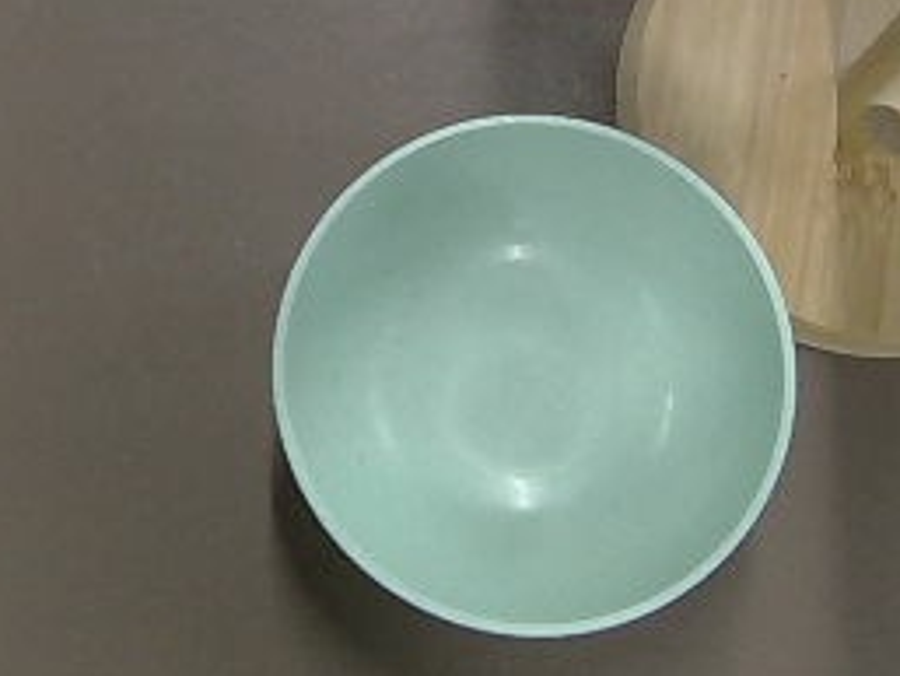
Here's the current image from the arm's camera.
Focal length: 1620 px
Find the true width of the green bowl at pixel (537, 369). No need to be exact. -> I'd estimate 13 cm.
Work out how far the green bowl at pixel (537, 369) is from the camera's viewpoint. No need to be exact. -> Approximately 47 cm.
